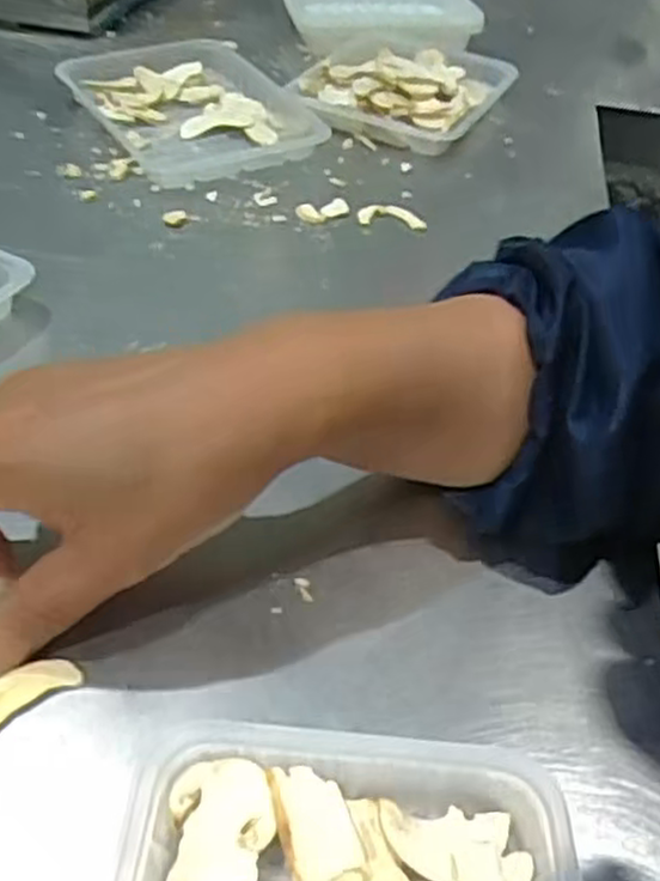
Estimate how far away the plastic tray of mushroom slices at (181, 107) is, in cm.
59.9
